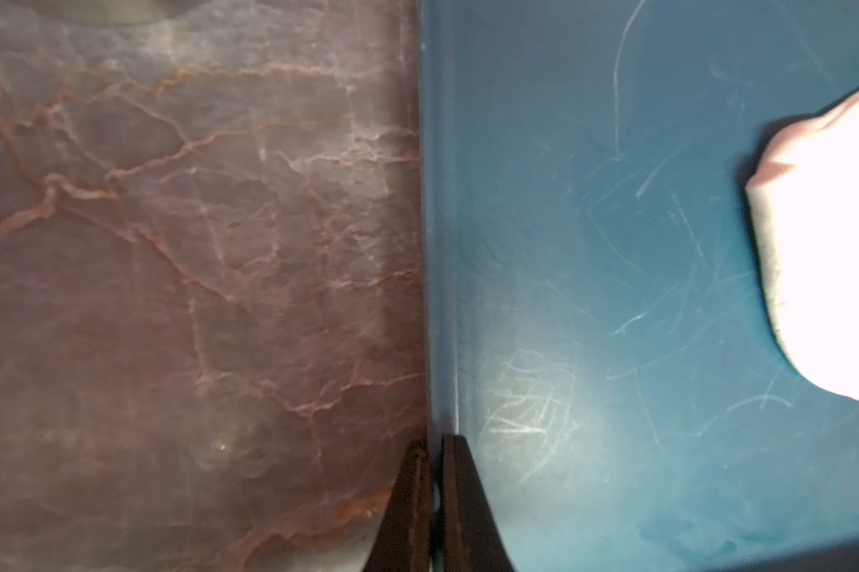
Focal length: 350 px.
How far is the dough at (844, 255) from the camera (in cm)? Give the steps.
Actual size: about 8.4 cm
Endpoints: (844, 101), (844, 395)
Size in pixels = 395 - 101 = 294 px
Depth = focal length * actual size / size in pixels = 350 * 8.4 / 294 = 10.0 cm
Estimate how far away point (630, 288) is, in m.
0.101
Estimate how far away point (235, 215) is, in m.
0.088
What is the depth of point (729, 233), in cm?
10.5
